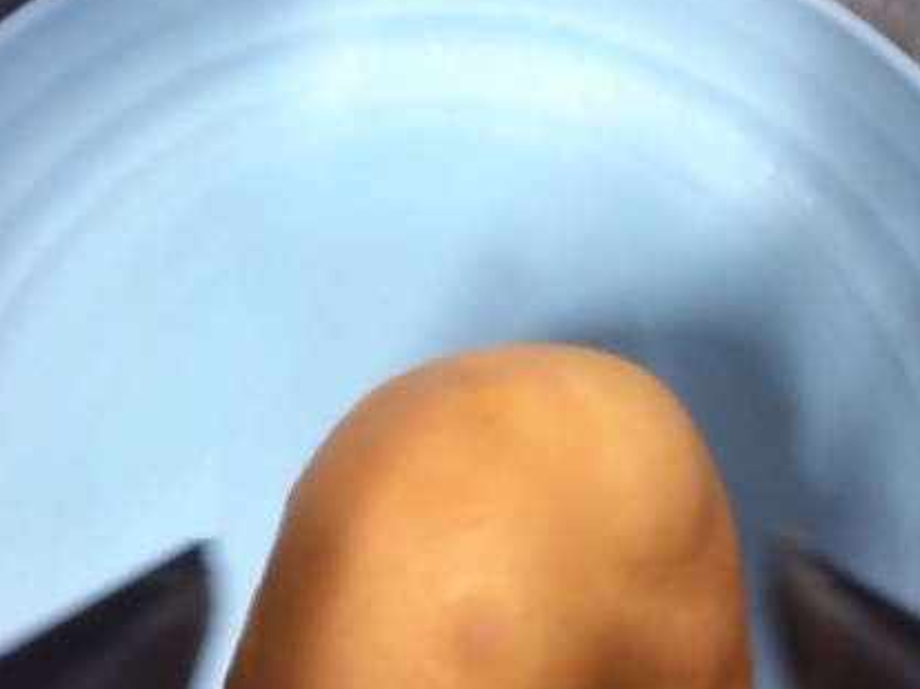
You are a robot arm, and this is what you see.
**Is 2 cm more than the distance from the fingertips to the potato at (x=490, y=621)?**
No

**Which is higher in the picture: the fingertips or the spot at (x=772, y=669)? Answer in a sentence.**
In the picture, the fingertips appear higher than the spot at (x=772, y=669).

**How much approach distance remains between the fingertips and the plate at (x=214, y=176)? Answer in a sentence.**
Only counting the approach direction, the plate at (x=214, y=176) is forward of the fingertip plane by 0.053 m.

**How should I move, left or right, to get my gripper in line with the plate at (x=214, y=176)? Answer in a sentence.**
To bring the tool in line with the plate at (x=214, y=176), nudge it left.

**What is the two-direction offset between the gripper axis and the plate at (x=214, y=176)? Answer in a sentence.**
In the gripper frame, pointing the fingers straight at the plate at (x=214, y=176) calls for a shift of 0.047 m left and 0.042 m up.

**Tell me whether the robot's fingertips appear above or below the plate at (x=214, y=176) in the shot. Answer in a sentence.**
In the shot, the robot's fingertips are below the plate at (x=214, y=176).

